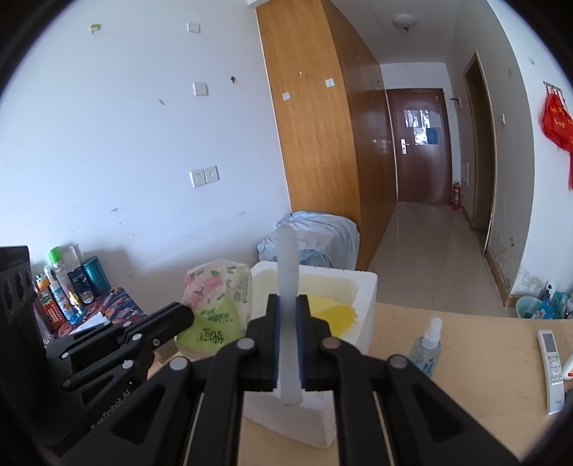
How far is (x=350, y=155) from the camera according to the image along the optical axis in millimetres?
1361

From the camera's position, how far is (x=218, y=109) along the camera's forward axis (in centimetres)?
108.4

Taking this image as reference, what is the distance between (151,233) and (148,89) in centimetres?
72.5

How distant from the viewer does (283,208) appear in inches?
67.41

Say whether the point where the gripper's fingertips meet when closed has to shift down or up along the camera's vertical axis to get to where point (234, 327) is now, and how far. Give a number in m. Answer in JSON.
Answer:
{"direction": "down", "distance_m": 0.018}

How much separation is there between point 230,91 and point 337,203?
108.7 cm

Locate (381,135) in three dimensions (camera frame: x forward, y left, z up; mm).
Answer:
(2193, -1118, 1285)

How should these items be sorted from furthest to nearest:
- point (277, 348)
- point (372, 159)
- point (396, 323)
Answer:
point (372, 159), point (396, 323), point (277, 348)

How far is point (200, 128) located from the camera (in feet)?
3.328

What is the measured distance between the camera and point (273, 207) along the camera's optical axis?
160.7 centimetres

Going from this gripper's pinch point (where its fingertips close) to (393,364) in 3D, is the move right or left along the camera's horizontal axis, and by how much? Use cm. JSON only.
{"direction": "right", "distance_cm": 3.7}

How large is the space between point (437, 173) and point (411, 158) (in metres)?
0.524

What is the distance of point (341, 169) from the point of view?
4.728 ft

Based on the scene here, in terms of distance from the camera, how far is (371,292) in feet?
0.717

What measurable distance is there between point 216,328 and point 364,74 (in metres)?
2.426

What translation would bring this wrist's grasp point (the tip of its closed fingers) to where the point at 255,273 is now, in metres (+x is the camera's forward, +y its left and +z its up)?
(0.175, 0.045, -0.004)

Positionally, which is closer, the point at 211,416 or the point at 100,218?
the point at 211,416

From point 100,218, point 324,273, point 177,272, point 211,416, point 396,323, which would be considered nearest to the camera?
point 211,416

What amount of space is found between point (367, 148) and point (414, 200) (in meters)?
2.347

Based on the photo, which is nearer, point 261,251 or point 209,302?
point 209,302

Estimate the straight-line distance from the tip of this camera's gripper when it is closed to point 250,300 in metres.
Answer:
0.039

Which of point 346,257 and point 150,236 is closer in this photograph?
point 150,236

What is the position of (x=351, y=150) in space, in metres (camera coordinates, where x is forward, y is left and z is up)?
(1.335, -0.434, 0.632)

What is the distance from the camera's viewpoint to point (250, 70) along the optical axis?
1.208m

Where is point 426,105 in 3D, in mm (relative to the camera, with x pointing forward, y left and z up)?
(2498, -2264, 2261)

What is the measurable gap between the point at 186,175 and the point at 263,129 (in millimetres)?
711

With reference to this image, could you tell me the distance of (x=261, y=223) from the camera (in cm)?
152.2
